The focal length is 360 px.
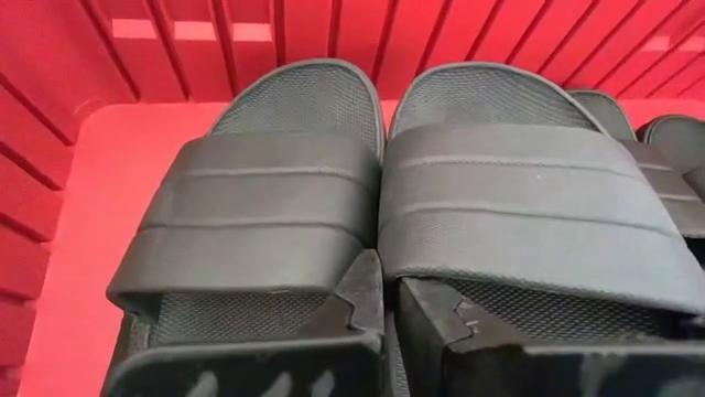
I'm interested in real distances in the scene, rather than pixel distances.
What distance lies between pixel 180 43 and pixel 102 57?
0.147 ft

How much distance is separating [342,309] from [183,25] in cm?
19.2

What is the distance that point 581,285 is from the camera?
86mm

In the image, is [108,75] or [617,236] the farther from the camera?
[108,75]

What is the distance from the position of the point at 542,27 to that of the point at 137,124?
0.263 meters

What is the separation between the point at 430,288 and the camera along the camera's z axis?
79mm

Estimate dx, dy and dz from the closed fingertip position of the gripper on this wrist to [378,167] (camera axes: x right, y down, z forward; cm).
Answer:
(-0.2, -3.2, 2.2)

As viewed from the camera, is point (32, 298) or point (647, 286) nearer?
point (647, 286)

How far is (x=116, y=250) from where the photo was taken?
0.647 feet

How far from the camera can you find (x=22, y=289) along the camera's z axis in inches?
6.84

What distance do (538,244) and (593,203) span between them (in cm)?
2.2

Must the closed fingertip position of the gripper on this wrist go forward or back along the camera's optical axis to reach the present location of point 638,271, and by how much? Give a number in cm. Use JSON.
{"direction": "back", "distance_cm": 2.1}

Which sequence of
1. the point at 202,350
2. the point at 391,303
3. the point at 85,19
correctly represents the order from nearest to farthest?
the point at 202,350 < the point at 391,303 < the point at 85,19

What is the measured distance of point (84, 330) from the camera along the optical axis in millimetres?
179

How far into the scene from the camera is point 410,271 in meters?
0.087

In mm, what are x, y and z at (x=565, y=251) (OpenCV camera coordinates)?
(54, 13, 90)

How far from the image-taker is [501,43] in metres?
0.225

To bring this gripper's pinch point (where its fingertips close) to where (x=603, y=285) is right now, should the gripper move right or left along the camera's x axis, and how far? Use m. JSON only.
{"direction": "right", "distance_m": 0.050}

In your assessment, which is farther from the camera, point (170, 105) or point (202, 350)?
point (170, 105)

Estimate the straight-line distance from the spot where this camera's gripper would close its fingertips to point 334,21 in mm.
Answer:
154

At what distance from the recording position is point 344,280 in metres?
0.085

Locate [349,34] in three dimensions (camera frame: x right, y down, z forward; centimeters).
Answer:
(-0.3, -9.8, 20.9)

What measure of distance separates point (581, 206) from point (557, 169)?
1.3cm

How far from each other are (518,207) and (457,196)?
0.054ft

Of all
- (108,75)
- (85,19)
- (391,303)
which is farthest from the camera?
(108,75)

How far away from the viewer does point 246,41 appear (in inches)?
8.02

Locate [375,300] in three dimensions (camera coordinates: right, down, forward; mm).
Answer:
(4, 20, 73)
